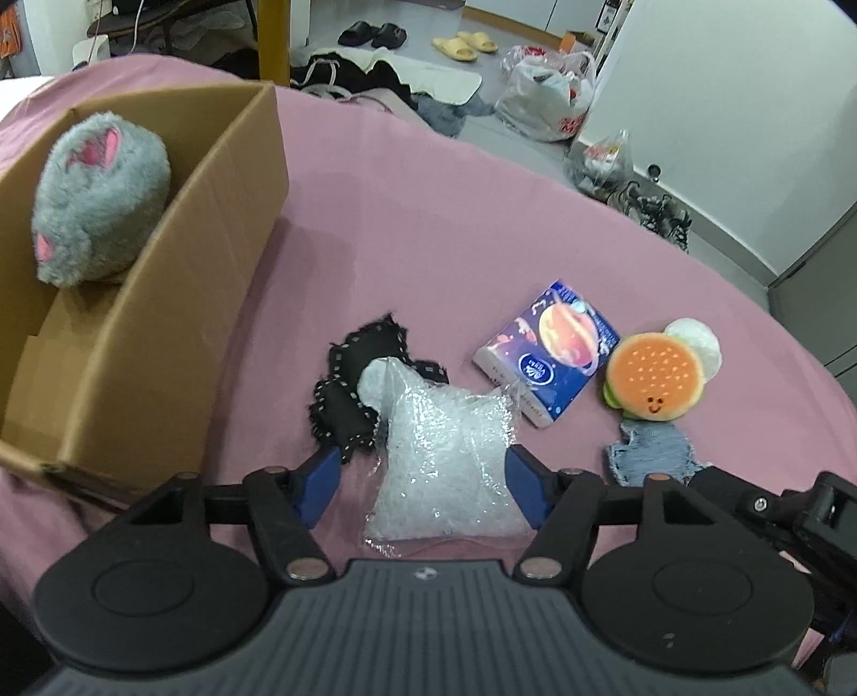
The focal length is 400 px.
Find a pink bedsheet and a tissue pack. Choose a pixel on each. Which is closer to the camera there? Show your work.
Pink bedsheet: pixel (400, 218), depth: about 23.9 cm
Tissue pack: pixel (551, 349), depth: about 19.4 cm
Comparison: 19.4 < 23.9
Closer: tissue pack
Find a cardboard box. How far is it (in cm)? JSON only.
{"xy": [111, 373], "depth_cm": 7.9}
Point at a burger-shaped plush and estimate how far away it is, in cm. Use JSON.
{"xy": [656, 378], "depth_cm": 18.7}
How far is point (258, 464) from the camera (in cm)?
16.0
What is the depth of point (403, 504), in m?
0.151
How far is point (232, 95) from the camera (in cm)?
15.6
